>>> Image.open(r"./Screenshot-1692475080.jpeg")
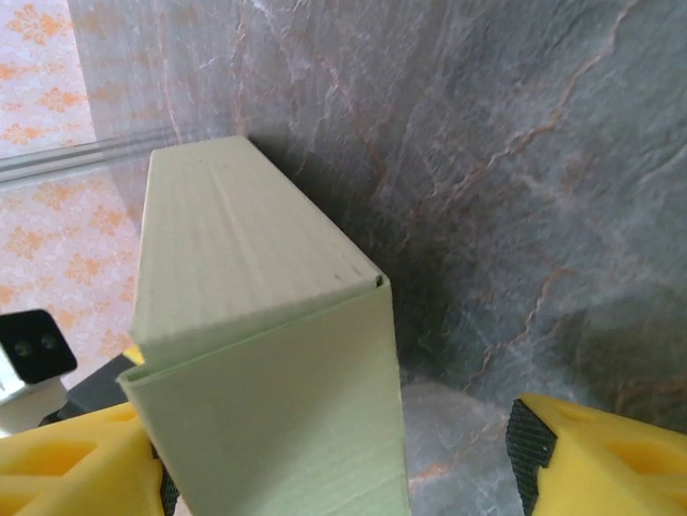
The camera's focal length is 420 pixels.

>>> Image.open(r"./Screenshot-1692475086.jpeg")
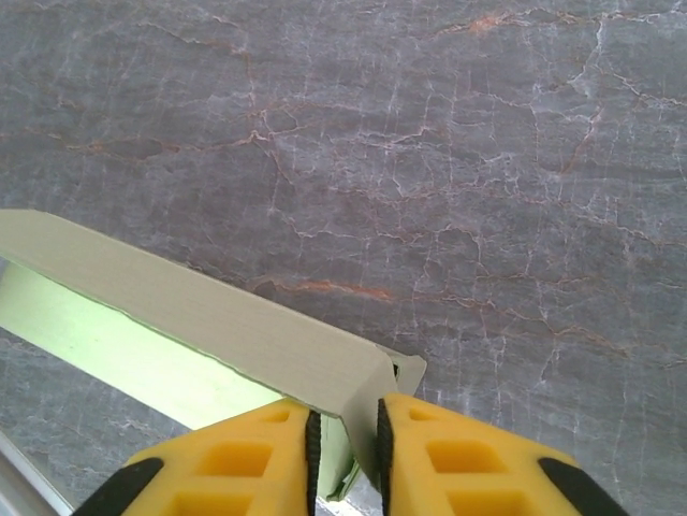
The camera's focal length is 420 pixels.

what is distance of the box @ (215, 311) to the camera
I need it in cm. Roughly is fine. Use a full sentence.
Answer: The camera sees the box @ (215, 311) at a depth of 11 cm.
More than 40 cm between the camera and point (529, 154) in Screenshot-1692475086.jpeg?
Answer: No
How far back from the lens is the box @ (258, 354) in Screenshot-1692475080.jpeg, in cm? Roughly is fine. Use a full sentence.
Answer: The distance from the camera to the box @ (258, 354) in Screenshot-1692475080.jpeg is 7 cm.
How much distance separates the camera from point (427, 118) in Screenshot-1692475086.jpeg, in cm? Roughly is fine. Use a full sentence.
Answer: Point (427, 118) in Screenshot-1692475086.jpeg is at a depth of 24 cm.
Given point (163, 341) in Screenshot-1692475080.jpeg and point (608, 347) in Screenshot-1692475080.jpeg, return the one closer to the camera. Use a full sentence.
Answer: Comparing how far point (163, 341) in Screenshot-1692475080.jpeg and point (608, 347) in Screenshot-1692475080.jpeg are from the camera, the nearer is point (163, 341) in Screenshot-1692475080.jpeg.
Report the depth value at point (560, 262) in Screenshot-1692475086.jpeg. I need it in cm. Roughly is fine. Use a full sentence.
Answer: The scene depth at point (560, 262) in Screenshot-1692475086.jpeg is 21 cm.
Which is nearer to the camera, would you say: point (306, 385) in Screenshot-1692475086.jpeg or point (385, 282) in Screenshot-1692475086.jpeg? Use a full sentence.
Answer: Comparing point (306, 385) in Screenshot-1692475086.jpeg with point (385, 282) in Screenshot-1692475086.jpeg, the nearer to the camera is point (306, 385) in Screenshot-1692475086.jpeg.
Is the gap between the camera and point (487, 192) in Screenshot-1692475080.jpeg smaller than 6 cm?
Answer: No
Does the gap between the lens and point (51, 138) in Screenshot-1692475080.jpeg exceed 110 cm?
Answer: No
